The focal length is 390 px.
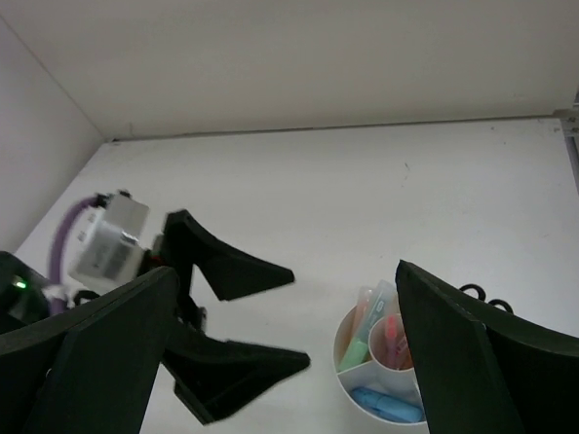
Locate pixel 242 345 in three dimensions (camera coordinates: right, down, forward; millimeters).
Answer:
(-32, 89, 264)

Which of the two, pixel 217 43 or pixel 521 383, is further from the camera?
pixel 217 43

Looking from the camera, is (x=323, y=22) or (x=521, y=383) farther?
(x=323, y=22)

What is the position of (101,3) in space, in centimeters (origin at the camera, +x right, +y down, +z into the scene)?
(-37.7, -43.0, 78.3)

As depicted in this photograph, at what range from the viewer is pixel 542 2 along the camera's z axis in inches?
22.55

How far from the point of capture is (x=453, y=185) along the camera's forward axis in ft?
2.133

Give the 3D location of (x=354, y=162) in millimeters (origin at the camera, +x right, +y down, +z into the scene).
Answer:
(127, -105, 752)

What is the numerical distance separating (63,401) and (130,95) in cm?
100.9

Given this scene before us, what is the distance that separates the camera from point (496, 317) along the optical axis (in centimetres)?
8.9

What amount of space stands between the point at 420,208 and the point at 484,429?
59.0 centimetres

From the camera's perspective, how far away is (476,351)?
0.266 ft

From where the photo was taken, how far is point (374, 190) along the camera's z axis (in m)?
0.692

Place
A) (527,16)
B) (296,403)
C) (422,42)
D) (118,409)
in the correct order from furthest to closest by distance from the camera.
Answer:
1. (422,42)
2. (527,16)
3. (296,403)
4. (118,409)

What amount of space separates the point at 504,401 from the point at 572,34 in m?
0.738

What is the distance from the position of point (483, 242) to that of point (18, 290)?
0.563 m

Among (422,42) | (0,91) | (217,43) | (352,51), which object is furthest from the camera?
(0,91)

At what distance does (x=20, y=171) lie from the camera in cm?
91.8

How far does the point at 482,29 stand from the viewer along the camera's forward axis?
625 millimetres

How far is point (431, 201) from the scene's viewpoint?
640 mm

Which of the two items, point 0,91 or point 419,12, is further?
point 0,91

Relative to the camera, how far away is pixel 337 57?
2.406 ft

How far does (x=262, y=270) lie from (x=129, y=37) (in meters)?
0.719

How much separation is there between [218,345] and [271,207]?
49.4 centimetres
